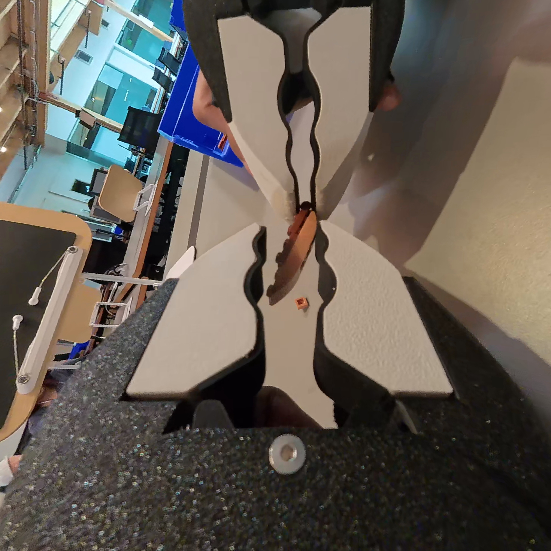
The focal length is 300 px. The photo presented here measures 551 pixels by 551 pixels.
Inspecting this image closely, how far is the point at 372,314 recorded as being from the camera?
0.081 metres

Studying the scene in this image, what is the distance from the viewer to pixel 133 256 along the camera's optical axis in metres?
1.935

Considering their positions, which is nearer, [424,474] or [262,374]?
[424,474]

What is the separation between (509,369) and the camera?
0.361 ft

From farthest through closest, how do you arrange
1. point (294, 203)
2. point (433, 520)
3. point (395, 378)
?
point (294, 203) > point (395, 378) > point (433, 520)

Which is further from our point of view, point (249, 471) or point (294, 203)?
point (294, 203)

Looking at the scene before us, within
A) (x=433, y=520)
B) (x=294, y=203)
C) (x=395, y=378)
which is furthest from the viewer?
(x=294, y=203)

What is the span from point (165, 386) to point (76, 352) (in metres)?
3.229

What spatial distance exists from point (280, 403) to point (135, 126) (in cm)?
356.1

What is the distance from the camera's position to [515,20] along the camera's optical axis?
130 millimetres

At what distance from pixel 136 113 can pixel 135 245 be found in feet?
6.080

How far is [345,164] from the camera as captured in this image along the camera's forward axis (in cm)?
13.1

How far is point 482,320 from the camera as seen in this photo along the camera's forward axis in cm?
12.0

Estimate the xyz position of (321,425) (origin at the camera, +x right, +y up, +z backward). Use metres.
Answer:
(0.028, -0.085, -0.183)

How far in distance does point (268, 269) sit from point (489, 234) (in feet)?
0.608

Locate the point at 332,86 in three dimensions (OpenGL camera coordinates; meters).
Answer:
(0.025, 0.082, -0.122)

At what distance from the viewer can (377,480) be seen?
49 millimetres

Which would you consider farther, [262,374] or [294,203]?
[294,203]

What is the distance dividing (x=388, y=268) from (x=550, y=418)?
0.072 m

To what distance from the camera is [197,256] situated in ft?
1.607

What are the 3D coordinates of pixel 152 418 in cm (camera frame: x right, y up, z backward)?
(-2.4, -2.7, -6.3)

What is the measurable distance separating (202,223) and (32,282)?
262 mm

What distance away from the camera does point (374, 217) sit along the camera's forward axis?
0.183 metres
